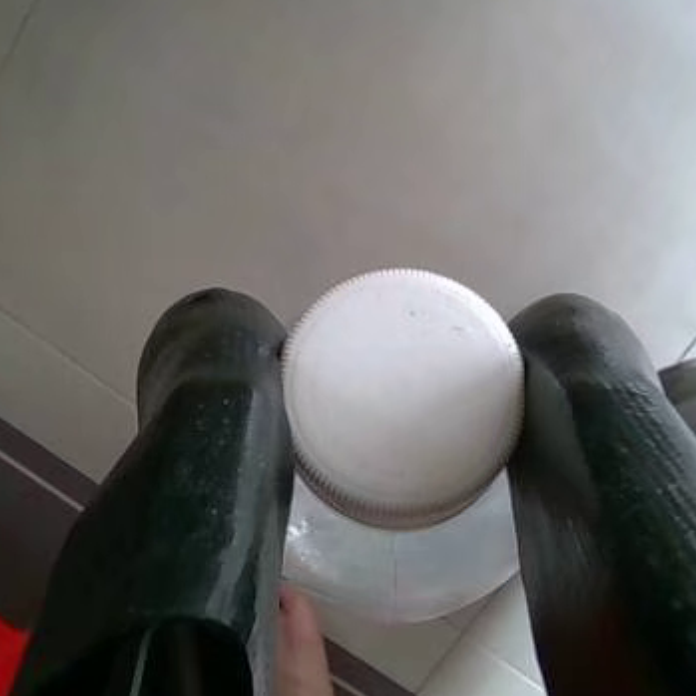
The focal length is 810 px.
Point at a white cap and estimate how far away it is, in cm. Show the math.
Pixel: (401, 363)
Edge pixels: (402, 270), (402, 527)
Size in the image = 527 - 270 = 257 px
True size ≈ 2.9 cm
Depth = focal length · true size / size in the image = 810 · 2.9 / 257 = 9.1 cm
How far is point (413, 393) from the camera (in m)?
0.085
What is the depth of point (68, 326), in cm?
71.8
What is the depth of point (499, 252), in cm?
63.4
